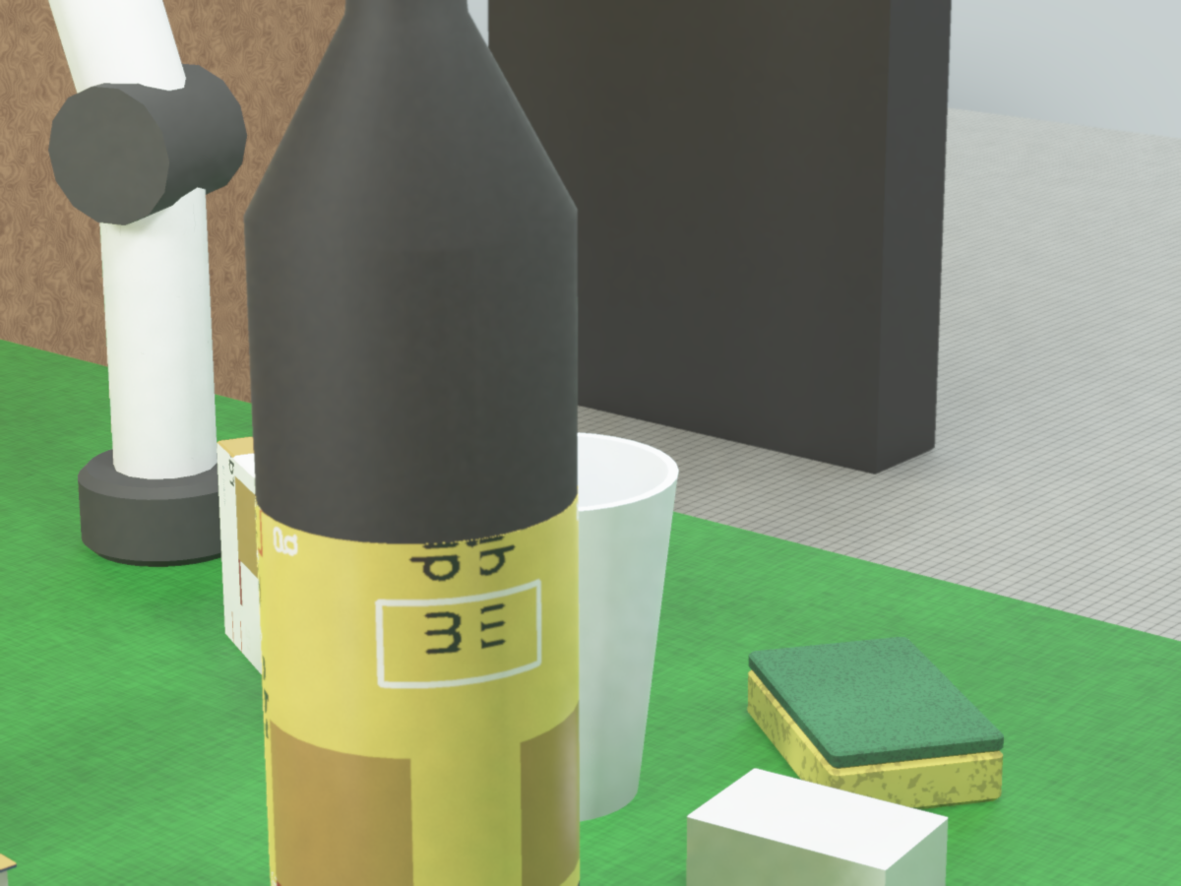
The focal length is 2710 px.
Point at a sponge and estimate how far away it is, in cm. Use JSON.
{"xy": [876, 723], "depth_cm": 91.6}
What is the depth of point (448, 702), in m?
0.712
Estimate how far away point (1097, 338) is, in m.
4.128
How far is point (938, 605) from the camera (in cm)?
109.1
